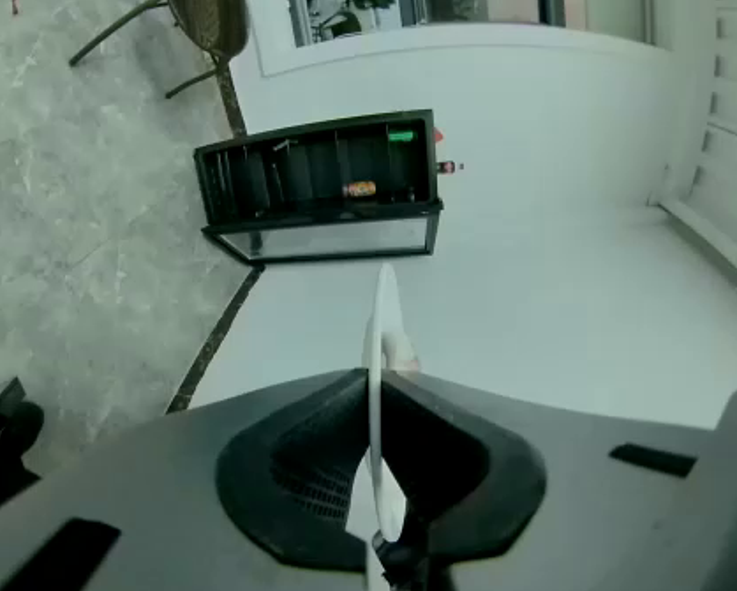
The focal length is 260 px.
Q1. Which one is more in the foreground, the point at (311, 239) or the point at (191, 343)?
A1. the point at (191, 343)

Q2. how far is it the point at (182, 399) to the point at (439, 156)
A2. approx. 160.8 cm

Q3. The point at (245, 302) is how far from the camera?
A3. approx. 129.9 cm

